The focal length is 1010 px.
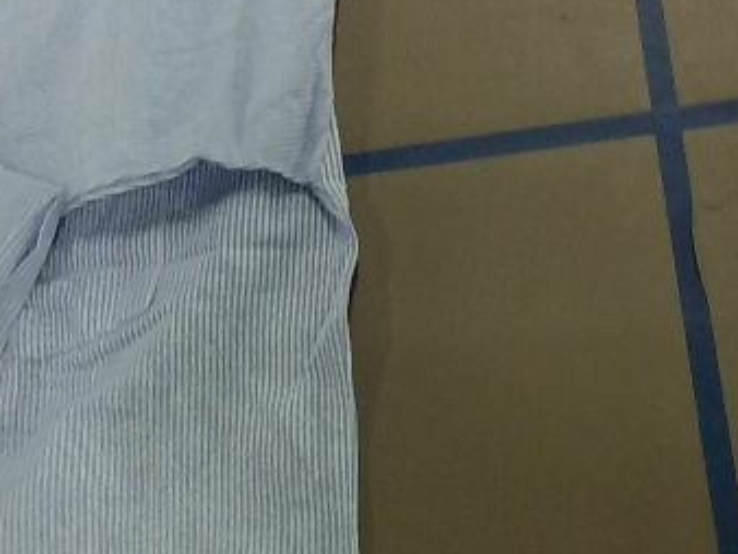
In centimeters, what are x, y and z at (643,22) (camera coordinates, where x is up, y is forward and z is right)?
(9.9, 39.4, 10.7)

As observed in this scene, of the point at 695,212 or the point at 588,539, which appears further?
the point at 695,212

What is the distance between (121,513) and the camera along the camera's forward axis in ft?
1.224

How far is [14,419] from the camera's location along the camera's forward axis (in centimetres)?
39.1

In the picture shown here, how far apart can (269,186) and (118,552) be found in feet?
0.489

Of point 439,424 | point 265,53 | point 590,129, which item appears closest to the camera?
point 439,424

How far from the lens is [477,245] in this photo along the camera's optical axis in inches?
14.93

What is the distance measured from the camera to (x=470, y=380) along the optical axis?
36.3 cm

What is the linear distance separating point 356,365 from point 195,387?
0.062 meters

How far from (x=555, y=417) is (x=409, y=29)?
17.1 cm

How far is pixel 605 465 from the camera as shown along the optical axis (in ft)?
1.129

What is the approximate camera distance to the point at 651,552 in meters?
0.332

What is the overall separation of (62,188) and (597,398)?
8.75 inches

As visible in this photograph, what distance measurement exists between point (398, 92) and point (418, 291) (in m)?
0.085

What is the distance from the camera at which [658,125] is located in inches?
14.93

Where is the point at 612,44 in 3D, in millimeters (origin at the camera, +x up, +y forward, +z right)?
(91, 394, 95)

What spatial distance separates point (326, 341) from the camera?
1.228ft

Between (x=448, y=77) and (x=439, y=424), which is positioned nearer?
(x=439, y=424)

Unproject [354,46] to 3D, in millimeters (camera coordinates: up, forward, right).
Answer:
(95, 420, -6)

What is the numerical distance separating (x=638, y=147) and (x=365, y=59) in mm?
117

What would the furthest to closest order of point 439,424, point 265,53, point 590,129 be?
point 265,53 > point 590,129 > point 439,424

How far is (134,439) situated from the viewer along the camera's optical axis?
1.245 feet

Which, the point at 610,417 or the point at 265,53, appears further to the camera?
the point at 265,53
